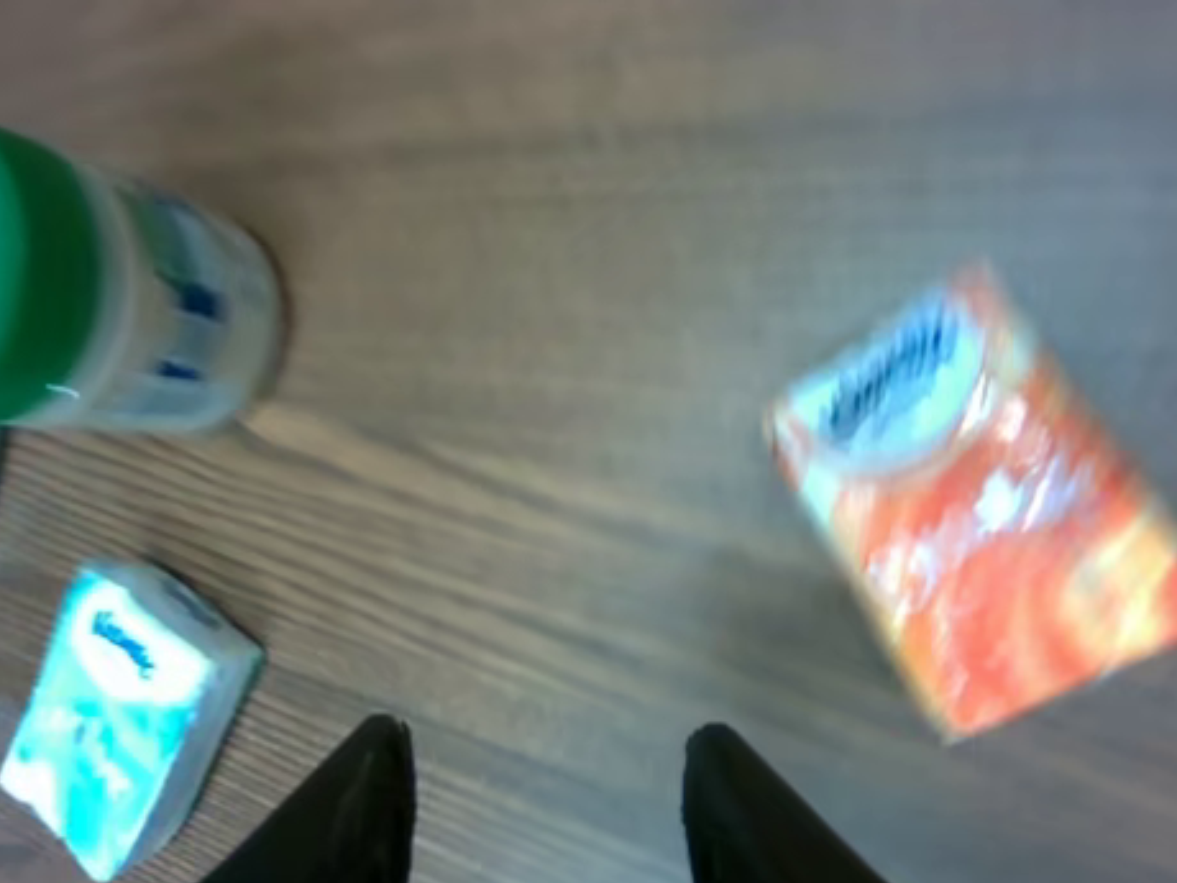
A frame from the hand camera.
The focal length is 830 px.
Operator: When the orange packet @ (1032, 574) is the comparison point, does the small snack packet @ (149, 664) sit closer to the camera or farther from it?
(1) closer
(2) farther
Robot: (2) farther
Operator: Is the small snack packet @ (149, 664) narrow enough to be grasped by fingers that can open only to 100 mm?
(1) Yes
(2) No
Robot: (1) Yes
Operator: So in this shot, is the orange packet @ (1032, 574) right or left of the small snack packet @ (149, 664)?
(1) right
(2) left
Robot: (1) right
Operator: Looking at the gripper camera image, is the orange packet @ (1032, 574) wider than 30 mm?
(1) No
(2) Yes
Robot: (2) Yes
